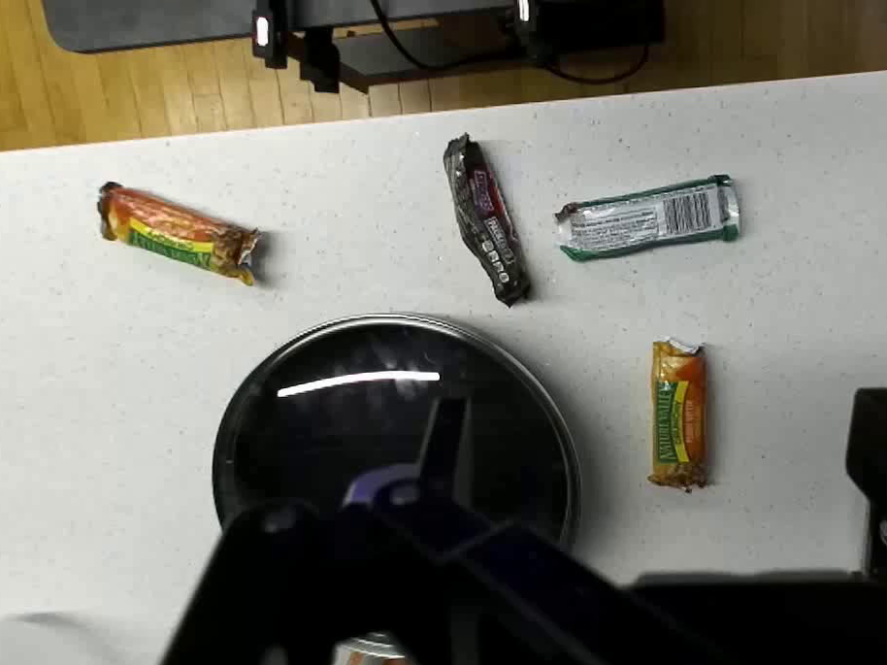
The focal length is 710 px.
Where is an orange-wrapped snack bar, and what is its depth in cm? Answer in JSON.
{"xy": [678, 365], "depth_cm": 53.3}
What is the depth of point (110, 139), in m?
1.41
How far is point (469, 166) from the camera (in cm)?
50.4
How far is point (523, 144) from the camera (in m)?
0.53
